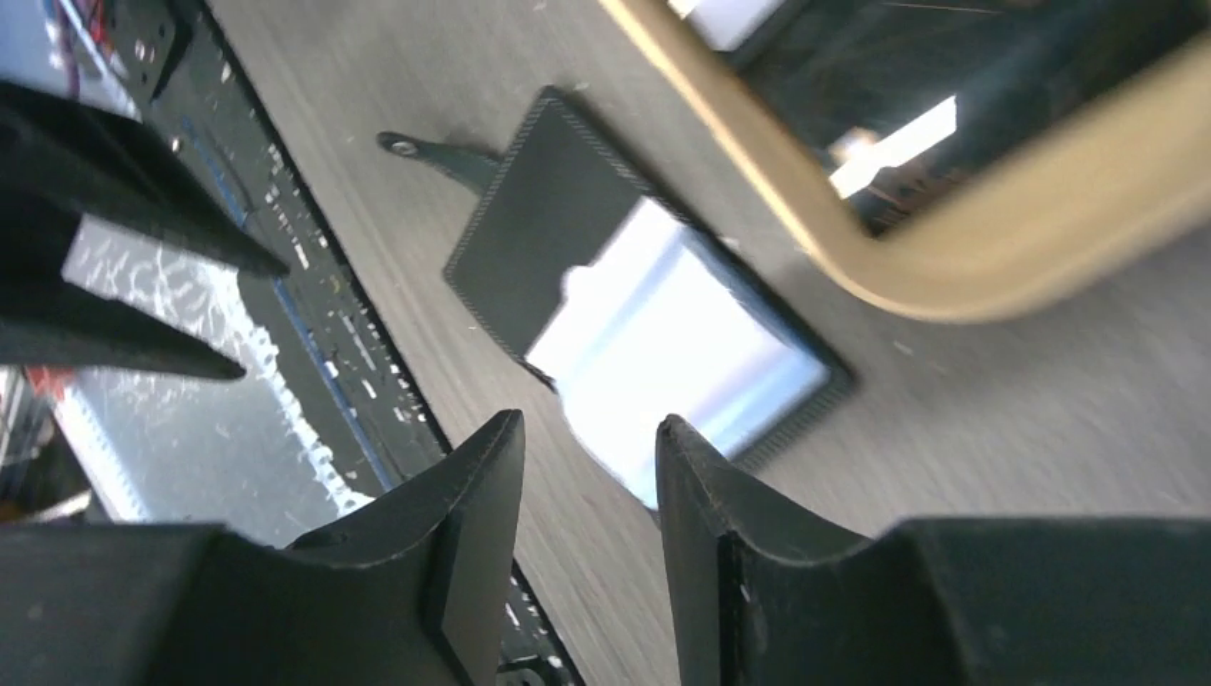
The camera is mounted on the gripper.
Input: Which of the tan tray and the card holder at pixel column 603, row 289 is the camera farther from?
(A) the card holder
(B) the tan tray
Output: (A) the card holder
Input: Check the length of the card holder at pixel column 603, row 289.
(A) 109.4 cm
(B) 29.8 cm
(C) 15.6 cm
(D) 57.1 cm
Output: (C) 15.6 cm
